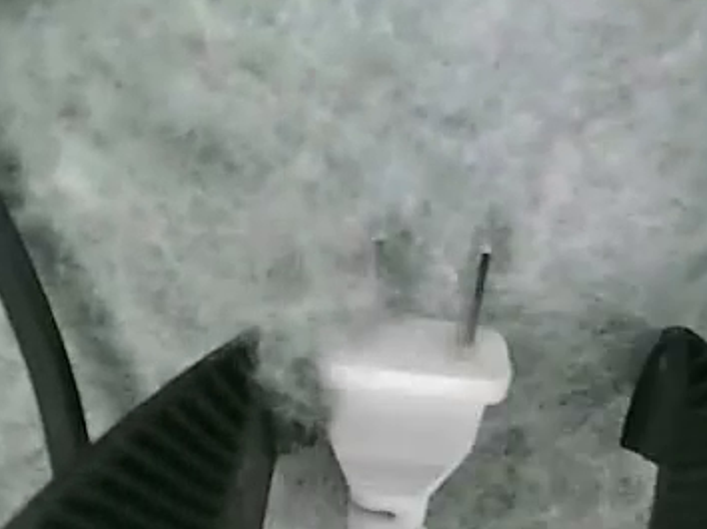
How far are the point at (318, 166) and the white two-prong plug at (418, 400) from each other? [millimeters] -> Approximately 32 mm.
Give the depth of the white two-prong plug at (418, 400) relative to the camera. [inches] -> That's 4.6 in.
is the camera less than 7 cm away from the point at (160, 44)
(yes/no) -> no
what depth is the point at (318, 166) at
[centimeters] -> Around 11.0 cm.
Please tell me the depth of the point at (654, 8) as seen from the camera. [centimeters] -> Close to 10.3 cm.
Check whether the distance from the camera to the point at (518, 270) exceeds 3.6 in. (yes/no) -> yes
